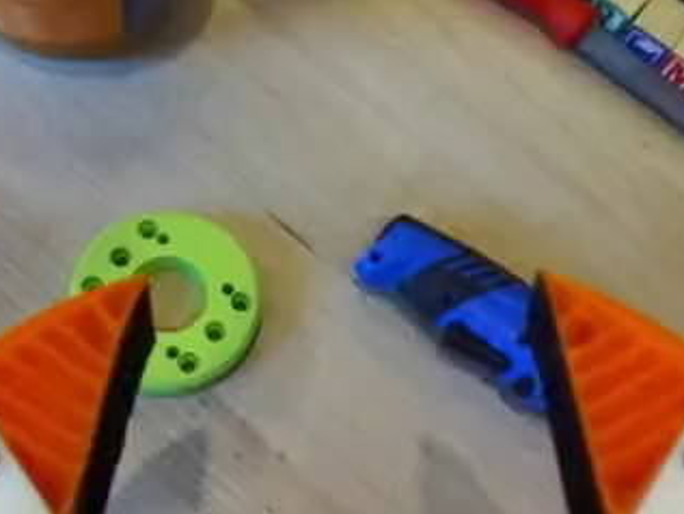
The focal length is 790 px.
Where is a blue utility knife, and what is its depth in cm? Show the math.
Position in the image: (456, 299)
Edge pixels: (442, 344), (501, 266)
Size in pixels = √((501 − 442)² + (344 − 266)²) = 98 px
Actual size ≈ 4.8 cm
Distance from the camera = focal length × actual size / size in pixels = 790 × 4.8 / 98 = 38.7 cm
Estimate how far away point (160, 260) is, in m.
0.38
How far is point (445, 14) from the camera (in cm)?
49.4
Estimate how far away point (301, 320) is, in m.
0.40
